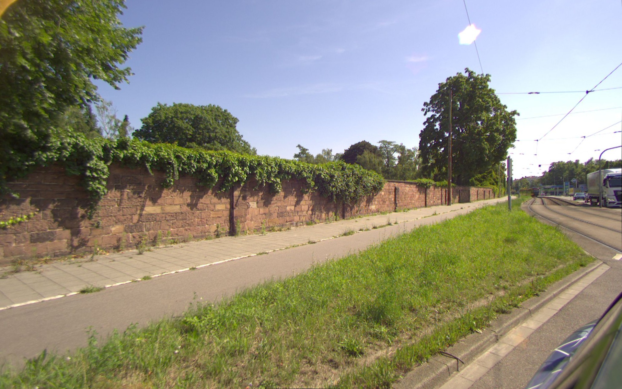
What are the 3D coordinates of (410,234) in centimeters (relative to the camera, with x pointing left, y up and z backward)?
(-277, -114, -864)

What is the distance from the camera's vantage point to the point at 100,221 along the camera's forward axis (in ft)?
23.3

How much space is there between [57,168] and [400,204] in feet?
64.3

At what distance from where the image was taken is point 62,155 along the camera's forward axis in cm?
640

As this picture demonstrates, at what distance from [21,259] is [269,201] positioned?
22.5ft

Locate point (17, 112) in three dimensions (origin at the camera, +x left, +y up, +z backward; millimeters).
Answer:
(37235, 9644, -41468)

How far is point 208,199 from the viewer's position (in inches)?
369

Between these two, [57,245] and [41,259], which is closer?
[41,259]

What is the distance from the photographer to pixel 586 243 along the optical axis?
30.2ft

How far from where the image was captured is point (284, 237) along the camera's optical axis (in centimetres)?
968

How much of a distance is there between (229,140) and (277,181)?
155 feet

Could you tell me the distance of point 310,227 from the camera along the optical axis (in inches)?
482

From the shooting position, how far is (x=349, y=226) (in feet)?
39.0

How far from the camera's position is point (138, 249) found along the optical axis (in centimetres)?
733

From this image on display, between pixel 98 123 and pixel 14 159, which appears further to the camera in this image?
pixel 98 123

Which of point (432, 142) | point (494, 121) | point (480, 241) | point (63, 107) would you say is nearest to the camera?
point (480, 241)

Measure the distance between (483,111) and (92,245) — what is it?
39.6 metres

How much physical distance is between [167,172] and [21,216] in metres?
3.05

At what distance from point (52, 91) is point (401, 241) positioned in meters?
8.72

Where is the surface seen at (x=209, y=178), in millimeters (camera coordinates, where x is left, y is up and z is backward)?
(2748, 346, -9109)

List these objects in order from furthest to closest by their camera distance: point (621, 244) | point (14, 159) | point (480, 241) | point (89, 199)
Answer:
point (621, 244)
point (480, 241)
point (89, 199)
point (14, 159)

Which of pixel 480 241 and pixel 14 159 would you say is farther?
pixel 480 241

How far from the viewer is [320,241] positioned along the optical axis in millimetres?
9091
